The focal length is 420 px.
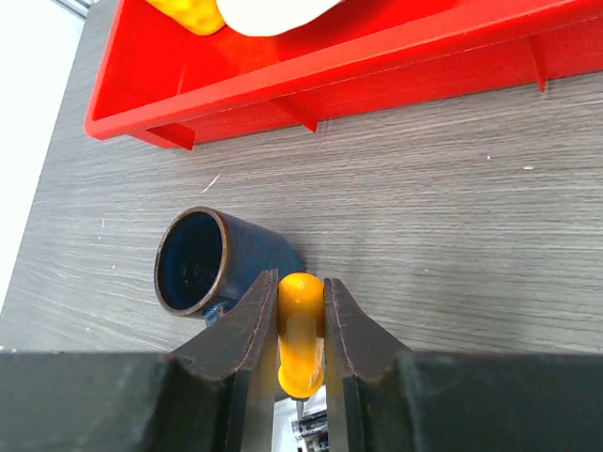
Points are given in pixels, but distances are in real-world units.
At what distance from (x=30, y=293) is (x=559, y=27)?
636 millimetres

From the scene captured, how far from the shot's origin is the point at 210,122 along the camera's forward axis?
0.334 metres

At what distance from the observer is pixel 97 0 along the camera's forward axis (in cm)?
71.0

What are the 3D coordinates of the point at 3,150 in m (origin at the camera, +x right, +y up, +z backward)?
(-0.467, 0.119, -0.662)

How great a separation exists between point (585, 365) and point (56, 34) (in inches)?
34.61

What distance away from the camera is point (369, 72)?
8.03 inches

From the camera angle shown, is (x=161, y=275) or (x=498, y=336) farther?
(x=161, y=275)

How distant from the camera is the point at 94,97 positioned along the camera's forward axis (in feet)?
1.252

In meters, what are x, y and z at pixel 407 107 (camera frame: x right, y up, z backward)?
(0.068, 0.076, -0.267)

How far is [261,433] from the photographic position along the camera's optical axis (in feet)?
0.258

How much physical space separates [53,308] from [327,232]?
1.317 ft

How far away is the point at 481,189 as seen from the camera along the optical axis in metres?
0.225

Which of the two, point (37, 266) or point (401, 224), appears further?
point (37, 266)

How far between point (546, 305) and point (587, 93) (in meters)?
0.107

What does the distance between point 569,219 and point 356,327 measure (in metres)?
0.155

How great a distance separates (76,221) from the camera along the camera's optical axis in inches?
20.77

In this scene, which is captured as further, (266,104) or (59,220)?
(59,220)

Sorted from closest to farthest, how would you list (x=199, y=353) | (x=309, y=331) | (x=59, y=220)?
(x=199, y=353) < (x=309, y=331) < (x=59, y=220)

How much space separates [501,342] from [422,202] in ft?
0.287

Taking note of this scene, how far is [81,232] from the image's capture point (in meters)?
0.511

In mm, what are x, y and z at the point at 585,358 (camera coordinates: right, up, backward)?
(23, -11, -34)

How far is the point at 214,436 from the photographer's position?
5.4 cm

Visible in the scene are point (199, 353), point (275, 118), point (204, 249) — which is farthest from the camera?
point (275, 118)
